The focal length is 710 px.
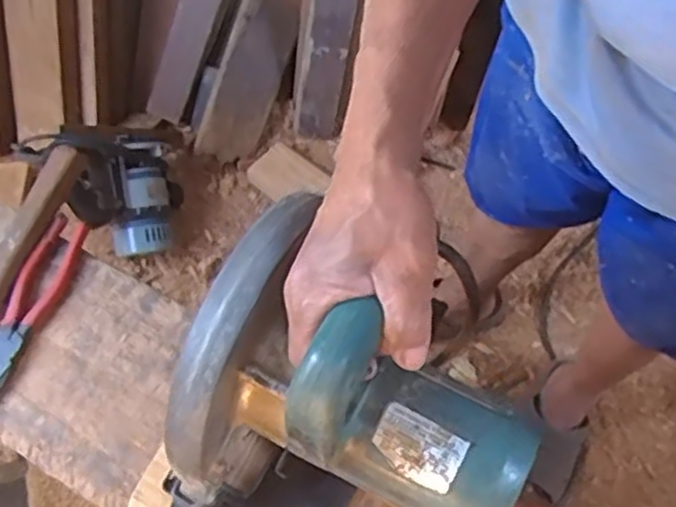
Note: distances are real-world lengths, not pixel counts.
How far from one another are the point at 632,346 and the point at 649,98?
0.515 m

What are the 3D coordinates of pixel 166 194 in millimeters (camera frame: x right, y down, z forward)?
(-305, -105, 1241)

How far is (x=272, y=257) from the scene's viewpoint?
420mm

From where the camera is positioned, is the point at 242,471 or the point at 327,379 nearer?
the point at 327,379

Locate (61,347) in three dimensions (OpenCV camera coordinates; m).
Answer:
(-0.252, 0.086, 0.628)

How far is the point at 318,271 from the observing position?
1.261 ft

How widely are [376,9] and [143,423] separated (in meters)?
0.392

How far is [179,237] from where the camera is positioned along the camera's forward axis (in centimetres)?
128.6

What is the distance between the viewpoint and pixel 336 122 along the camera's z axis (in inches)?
54.31

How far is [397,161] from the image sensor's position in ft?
1.275

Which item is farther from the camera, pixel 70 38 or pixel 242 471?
pixel 70 38

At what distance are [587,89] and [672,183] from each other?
0.331ft

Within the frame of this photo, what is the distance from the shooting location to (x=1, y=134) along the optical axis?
1.386m

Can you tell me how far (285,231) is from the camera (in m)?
0.434

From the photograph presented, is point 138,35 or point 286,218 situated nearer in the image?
point 286,218

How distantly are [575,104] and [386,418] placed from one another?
1.090 feet

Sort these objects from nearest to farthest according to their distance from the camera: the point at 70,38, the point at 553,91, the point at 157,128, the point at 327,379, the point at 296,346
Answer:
the point at 327,379
the point at 296,346
the point at 553,91
the point at 70,38
the point at 157,128

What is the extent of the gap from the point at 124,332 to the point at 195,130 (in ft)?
2.736

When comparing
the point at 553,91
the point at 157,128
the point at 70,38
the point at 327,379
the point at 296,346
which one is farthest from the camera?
the point at 157,128

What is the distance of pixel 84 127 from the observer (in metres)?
1.248

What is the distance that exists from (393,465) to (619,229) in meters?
0.410

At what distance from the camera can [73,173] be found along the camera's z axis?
695 mm

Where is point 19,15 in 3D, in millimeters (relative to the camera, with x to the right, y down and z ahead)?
(-576, -431, 1244)
